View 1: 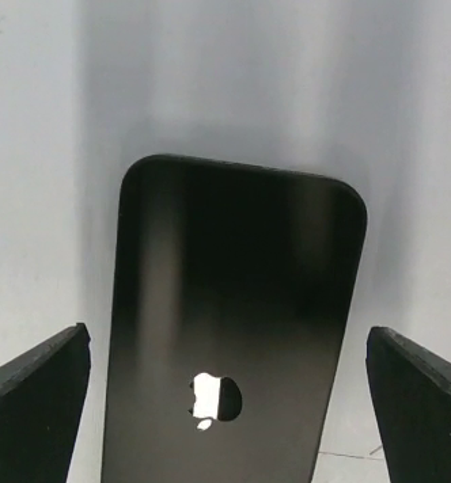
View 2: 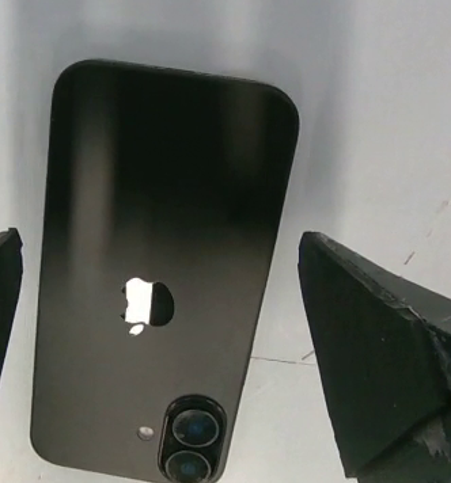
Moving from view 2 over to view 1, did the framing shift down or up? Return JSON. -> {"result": "up"}
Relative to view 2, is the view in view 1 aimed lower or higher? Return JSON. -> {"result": "higher"}
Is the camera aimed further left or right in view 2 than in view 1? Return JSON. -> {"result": "right"}
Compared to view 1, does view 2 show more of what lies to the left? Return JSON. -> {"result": "no"}
